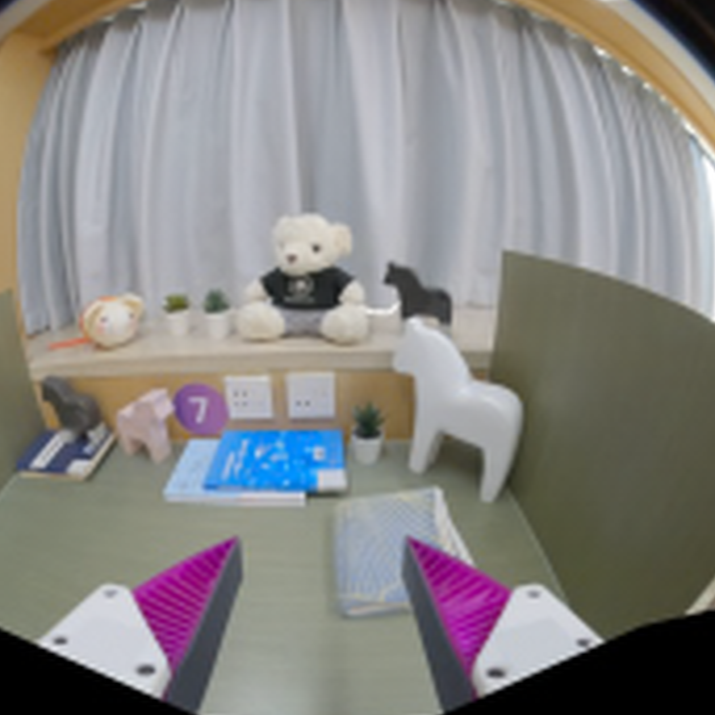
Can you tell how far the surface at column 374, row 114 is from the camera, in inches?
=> 32.8
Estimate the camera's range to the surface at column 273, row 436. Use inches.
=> 26.8
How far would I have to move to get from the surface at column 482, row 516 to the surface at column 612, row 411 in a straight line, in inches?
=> 11.3
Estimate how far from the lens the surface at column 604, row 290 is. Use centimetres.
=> 34.4
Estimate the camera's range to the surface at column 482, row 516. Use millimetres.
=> 526
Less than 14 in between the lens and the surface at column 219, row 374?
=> no
